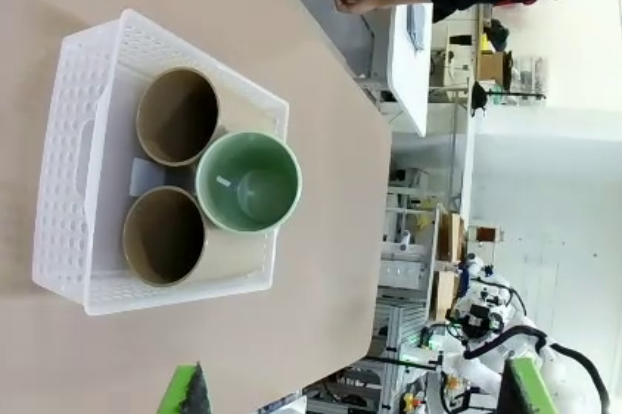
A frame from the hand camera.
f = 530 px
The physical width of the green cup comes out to eighty-six millimetres.
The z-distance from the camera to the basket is three hundred thirty millimetres.
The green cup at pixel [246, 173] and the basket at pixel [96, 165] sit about one hundred fifty-five millimetres from each other.
